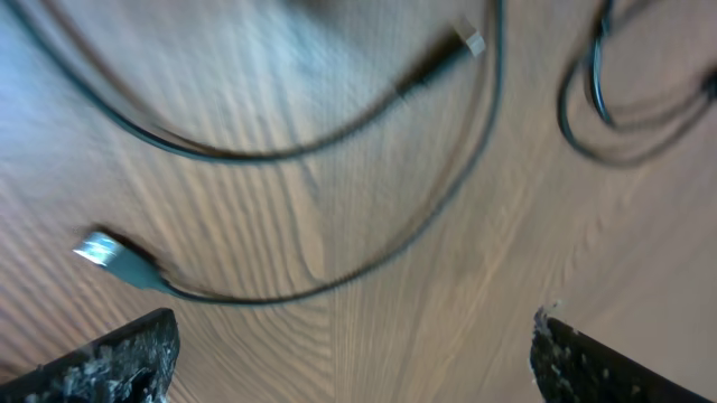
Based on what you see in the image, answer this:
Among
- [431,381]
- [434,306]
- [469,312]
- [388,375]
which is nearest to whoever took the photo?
[434,306]

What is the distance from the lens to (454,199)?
9.42 inches

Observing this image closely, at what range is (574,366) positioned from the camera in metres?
0.077

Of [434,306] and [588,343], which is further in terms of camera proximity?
[434,306]

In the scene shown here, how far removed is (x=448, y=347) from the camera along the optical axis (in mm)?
445

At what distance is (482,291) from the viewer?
0.360 m

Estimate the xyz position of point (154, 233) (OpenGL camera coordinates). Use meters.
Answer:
(-0.100, -0.015, -0.175)

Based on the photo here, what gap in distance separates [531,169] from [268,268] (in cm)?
18.5

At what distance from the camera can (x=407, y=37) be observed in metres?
0.151

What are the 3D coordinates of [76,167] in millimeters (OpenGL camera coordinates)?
(-111, 14, -141)

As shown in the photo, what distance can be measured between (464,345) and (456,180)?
12.22 inches

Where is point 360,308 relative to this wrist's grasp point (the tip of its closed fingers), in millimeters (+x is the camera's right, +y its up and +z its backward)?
(1, -53, -203)

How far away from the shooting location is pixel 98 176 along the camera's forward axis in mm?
146

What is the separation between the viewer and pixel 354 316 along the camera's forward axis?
30.4 centimetres

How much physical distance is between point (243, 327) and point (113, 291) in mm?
92

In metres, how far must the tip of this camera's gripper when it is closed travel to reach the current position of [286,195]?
0.106

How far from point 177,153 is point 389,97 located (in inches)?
3.77

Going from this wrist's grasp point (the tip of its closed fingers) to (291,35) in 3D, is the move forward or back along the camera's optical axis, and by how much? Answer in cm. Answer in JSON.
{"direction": "forward", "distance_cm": 4.0}

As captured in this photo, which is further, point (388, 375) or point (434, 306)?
point (388, 375)

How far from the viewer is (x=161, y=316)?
3.45 inches

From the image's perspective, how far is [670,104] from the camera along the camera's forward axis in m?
0.249

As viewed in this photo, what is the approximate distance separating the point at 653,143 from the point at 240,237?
0.310 metres

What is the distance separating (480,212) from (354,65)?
0.154 meters

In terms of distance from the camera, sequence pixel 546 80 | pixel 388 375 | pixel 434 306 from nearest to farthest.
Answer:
pixel 546 80 → pixel 434 306 → pixel 388 375

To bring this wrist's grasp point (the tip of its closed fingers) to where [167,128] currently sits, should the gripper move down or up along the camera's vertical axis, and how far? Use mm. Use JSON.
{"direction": "up", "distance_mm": 63}

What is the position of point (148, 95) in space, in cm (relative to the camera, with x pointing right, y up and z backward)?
(-7.7, 3.9, -13.2)
